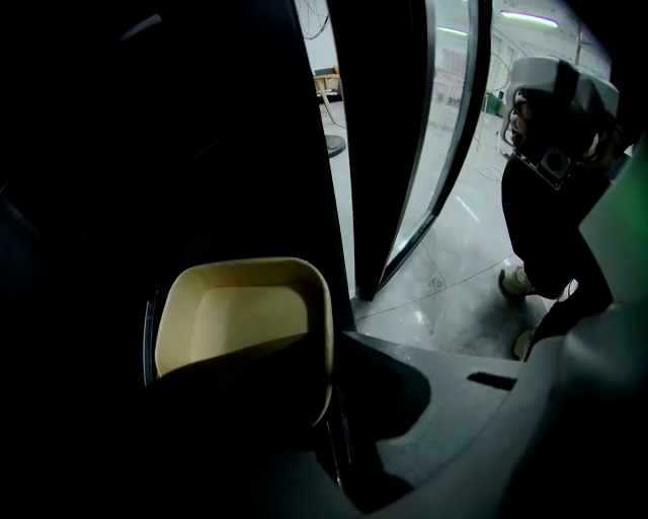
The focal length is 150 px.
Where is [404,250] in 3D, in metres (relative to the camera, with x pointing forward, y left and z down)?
(0.367, -0.203, -0.019)

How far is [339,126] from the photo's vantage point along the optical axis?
1.013m

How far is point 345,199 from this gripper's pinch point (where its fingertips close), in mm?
575

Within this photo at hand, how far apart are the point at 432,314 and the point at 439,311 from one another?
23mm

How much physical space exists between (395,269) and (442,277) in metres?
0.163

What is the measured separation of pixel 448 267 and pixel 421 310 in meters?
0.166

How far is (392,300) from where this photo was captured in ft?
1.176

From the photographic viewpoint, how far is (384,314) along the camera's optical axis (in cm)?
34.4

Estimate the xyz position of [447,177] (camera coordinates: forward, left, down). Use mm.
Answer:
(308, -316, -209)

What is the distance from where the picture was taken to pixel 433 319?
0.318m

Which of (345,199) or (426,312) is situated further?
(345,199)

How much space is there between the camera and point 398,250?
36.3cm

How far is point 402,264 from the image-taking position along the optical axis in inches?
14.55

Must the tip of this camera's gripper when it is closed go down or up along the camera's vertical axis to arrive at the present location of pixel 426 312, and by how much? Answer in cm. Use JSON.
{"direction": "down", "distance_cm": 8.3}

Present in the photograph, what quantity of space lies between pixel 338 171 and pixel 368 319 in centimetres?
68.0

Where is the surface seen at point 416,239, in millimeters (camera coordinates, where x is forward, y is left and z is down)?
(385, -252, -51)

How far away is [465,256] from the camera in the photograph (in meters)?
0.386

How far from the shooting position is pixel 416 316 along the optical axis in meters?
0.329

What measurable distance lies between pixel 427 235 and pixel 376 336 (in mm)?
354

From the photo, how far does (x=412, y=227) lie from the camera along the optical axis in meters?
0.389

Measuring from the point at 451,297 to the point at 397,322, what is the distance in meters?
0.172
